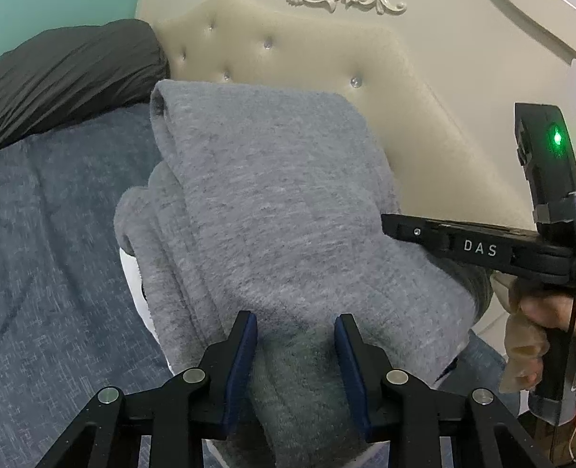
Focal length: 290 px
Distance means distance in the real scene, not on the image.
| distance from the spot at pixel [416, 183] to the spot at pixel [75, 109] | 0.724 metres |
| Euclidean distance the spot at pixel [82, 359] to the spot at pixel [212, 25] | 0.643 metres |
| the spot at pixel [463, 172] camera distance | 0.337 metres |
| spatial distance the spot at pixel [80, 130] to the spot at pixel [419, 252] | 0.716 metres |
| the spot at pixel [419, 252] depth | 0.186 metres |
